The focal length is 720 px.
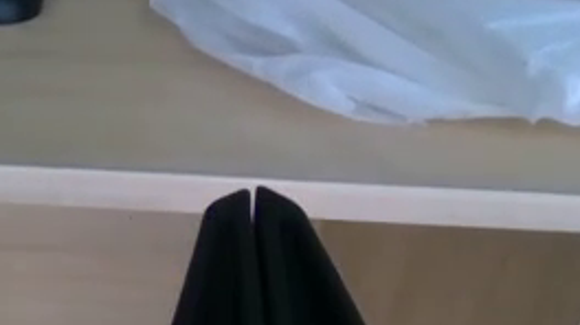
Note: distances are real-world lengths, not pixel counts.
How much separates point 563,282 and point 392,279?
0.216 meters

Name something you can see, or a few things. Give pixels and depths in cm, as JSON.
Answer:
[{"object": "bag", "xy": [442, 7], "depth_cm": 29.4}]

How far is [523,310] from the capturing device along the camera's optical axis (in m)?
0.433

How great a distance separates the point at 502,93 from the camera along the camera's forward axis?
1.015 feet

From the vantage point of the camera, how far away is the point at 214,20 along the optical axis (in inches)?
14.48

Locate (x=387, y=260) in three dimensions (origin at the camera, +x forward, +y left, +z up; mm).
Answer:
(614, -80, -85)

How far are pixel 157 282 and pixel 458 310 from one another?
474 millimetres

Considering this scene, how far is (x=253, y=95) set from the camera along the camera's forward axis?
345mm

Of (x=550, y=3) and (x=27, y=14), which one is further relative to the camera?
(x=27, y=14)

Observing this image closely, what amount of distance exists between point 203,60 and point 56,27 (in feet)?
0.280

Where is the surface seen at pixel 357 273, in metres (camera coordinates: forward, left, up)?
(0.673, -0.060, -0.106)

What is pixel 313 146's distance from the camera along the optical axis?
311 millimetres

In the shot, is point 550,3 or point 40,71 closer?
point 550,3

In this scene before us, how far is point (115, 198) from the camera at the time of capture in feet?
0.919

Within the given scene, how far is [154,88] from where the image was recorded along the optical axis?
33.7 centimetres

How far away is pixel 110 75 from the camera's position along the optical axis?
1.128ft

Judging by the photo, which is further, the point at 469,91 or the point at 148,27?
the point at 148,27

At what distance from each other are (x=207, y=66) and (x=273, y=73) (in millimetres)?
38
